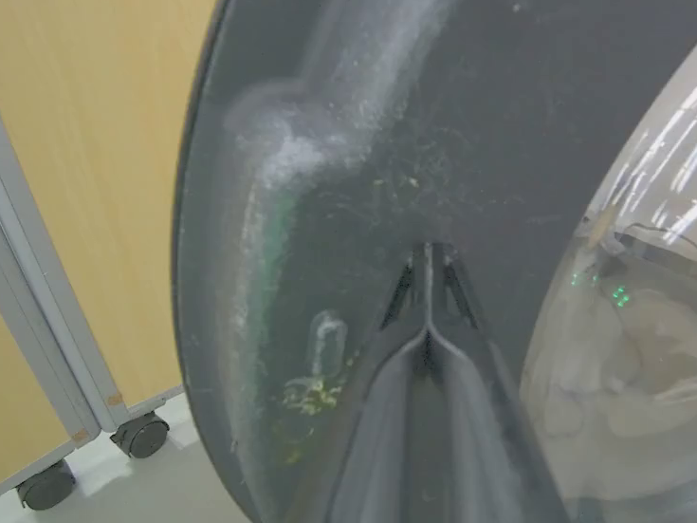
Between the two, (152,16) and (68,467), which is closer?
(152,16)

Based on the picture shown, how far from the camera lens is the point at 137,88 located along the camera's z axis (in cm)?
60.3

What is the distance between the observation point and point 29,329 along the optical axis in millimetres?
661

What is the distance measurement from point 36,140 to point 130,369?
34.4cm

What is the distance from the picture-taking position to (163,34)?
1.930ft

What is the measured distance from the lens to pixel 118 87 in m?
0.59

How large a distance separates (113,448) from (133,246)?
1.139ft

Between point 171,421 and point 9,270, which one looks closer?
point 9,270

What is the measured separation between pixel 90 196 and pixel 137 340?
8.66 inches

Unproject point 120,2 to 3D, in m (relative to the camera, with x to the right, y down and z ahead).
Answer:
(-0.261, -0.298, 0.557)

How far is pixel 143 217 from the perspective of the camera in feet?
2.20

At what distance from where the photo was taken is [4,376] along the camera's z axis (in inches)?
26.27

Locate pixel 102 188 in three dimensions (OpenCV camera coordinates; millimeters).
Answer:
(-305, -93, 634)

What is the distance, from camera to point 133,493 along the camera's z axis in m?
0.73

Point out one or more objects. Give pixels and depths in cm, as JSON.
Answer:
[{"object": "wood-coloured panel", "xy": [72, 91], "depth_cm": 57.6}]

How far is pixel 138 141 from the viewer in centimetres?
63.0

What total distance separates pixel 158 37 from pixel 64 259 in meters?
0.30
